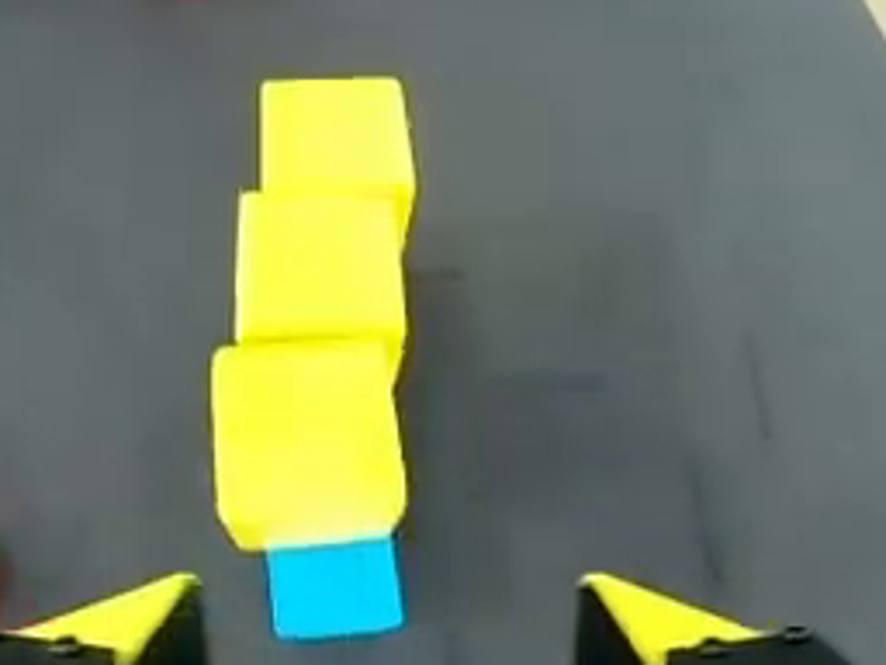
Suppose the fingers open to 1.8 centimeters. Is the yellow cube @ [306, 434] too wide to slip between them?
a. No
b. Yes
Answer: b
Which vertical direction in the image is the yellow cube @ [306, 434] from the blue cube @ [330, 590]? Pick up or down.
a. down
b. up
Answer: b
